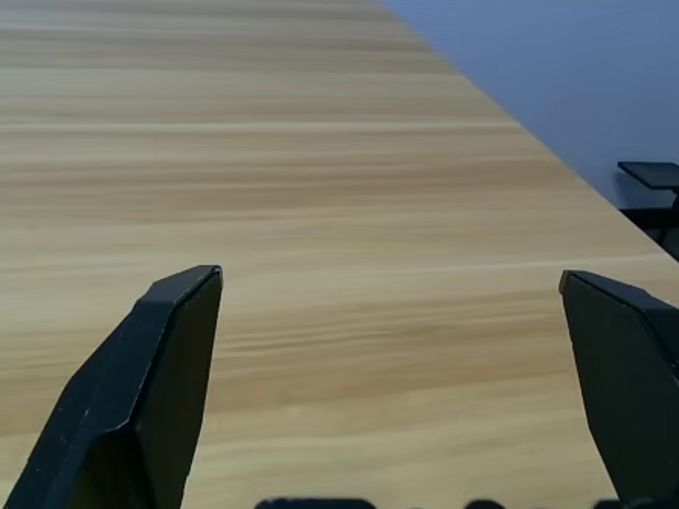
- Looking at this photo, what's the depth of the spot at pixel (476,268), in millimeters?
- 350 mm.
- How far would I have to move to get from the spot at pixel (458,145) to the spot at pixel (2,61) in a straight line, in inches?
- 18.2 in.
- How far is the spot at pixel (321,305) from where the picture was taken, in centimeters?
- 31.5 cm.
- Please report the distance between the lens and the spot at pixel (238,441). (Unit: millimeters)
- 237 mm.
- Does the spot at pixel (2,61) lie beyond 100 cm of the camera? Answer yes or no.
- No.
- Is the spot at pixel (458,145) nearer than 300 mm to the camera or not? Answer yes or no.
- No.
